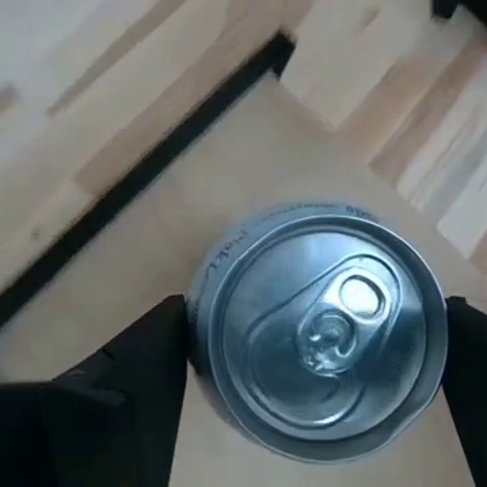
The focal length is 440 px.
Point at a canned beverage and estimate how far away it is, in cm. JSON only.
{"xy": [316, 303], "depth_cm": 10.0}
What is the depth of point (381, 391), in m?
0.100
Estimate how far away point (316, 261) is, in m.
0.102
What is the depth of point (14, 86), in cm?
32.0
